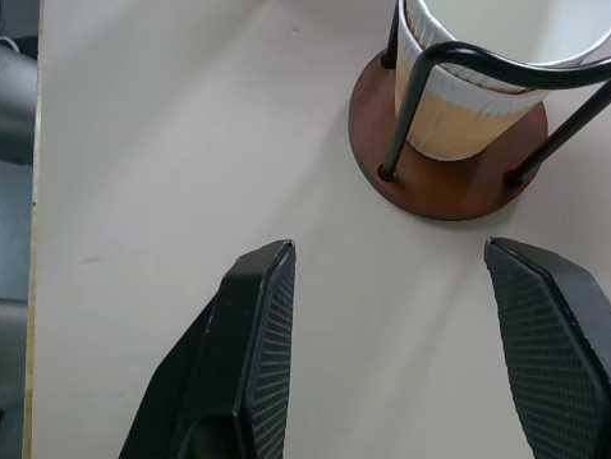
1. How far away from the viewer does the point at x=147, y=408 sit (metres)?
Around 0.064 metres.
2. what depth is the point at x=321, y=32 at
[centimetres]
Depth: 28.5 centimetres.
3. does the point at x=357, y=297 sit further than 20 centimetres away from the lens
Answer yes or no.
yes
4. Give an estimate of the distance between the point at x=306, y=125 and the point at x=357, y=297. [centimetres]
My estimate is 9.6 centimetres.
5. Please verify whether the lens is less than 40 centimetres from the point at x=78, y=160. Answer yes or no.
yes
